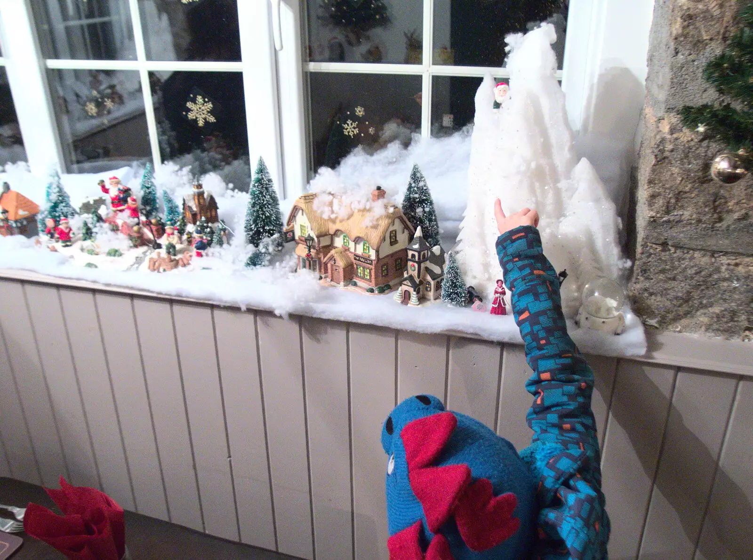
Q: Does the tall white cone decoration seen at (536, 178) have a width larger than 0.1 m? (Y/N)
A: Y
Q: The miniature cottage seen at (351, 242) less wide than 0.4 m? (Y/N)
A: Y
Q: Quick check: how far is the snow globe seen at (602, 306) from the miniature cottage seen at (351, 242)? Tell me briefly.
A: About 0.44 m apart.
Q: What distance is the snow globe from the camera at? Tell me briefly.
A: Depth: 1.22 m.
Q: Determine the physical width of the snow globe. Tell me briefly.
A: Approximately 0.07 m.
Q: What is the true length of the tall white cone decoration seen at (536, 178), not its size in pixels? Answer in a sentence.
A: It measures roughly 0.47 m.
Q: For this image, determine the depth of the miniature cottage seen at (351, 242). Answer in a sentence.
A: That's 1.34 m.
